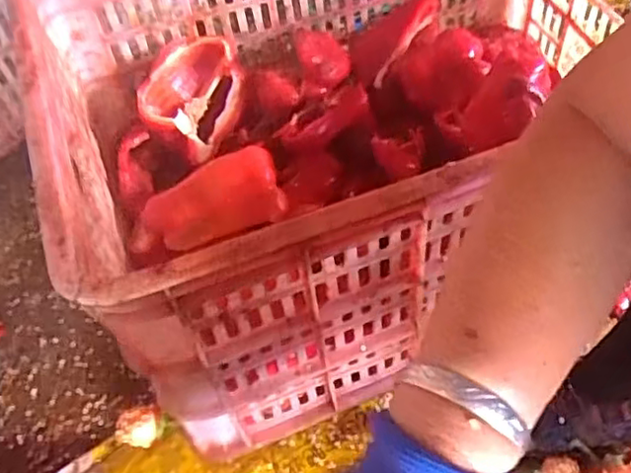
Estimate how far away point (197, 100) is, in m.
0.606
